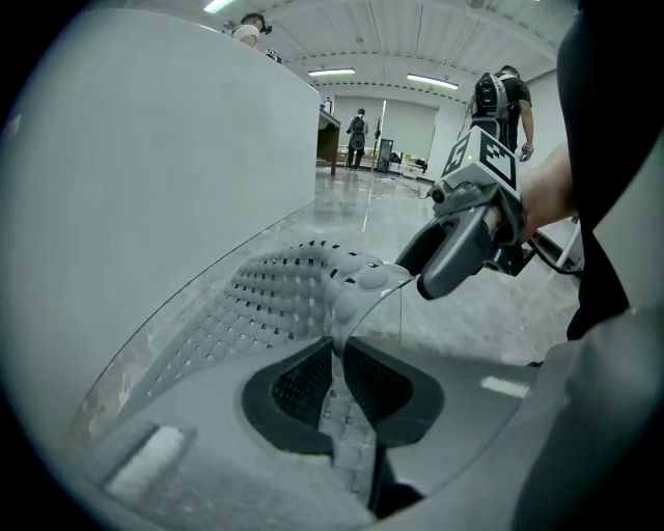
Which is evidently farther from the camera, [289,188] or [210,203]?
[289,188]

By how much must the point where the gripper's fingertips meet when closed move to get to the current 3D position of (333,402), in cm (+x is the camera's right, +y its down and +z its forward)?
(-1.1, 12.9, 4.8)

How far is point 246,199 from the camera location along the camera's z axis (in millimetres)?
406

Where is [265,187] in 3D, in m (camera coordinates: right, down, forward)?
(-0.235, -0.244, 0.468)

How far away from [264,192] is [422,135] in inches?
226.29

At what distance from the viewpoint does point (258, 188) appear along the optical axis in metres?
0.441

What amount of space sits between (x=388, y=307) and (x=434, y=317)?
0.331ft

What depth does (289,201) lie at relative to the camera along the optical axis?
2.095 feet

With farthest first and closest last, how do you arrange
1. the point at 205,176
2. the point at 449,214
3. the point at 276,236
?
the point at 276,236 > the point at 205,176 > the point at 449,214

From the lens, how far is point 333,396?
0.164 meters

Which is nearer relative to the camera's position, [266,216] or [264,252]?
[264,252]

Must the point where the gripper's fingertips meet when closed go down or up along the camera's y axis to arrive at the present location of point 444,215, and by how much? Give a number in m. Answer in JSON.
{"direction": "up", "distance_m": 0.108}

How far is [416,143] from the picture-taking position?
154.72 inches

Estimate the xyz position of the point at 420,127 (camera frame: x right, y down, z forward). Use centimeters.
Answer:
(265.1, -415.4, 361.6)

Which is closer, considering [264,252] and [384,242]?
[264,252]

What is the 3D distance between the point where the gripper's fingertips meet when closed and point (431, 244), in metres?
0.144

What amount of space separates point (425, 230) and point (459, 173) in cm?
7.5

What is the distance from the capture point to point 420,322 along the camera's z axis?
0.271 metres

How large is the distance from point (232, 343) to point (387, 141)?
18.184 feet

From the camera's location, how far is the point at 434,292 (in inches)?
4.29

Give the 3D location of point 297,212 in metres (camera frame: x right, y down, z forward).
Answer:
(-0.179, -0.225, 0.702)

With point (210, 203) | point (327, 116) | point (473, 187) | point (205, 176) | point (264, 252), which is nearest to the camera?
point (473, 187)

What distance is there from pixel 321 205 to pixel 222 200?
1.776 feet

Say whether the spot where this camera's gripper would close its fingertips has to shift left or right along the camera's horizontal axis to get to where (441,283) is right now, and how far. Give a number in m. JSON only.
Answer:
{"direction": "right", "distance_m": 0.074}

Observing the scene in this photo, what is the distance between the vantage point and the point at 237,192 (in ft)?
1.199

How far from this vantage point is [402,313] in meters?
0.287

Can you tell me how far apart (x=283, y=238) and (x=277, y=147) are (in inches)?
12.66
